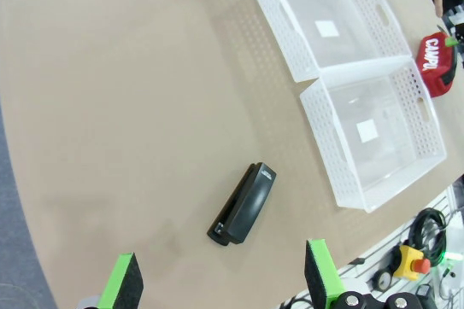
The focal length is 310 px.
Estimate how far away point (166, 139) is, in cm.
41.1
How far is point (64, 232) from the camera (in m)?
0.36
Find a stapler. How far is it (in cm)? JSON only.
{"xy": [243, 204], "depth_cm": 37.8}
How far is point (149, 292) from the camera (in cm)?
37.7
